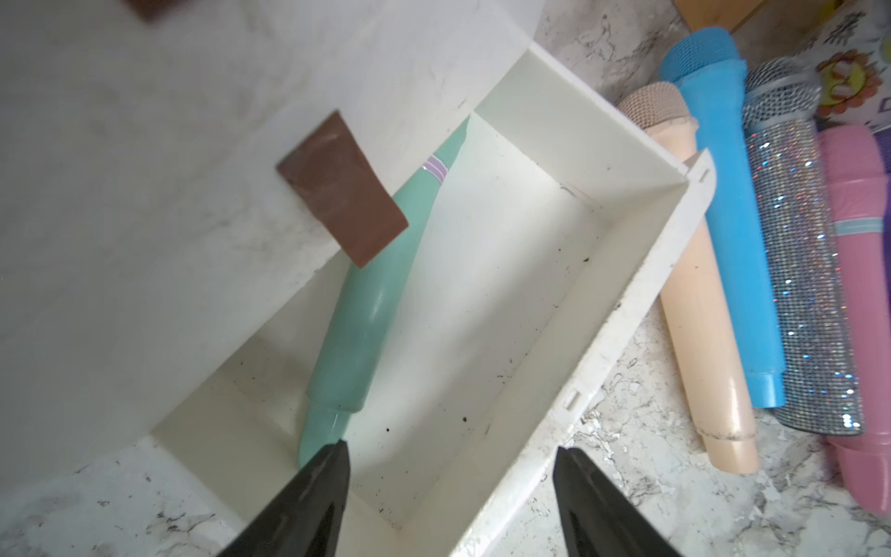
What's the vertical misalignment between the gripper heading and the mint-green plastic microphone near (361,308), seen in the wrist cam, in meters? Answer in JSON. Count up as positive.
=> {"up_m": 0.004}
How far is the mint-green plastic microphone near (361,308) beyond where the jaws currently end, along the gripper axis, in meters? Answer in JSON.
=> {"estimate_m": 0.077}
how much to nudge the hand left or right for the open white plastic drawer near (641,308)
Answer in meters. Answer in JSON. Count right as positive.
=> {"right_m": 0.083}
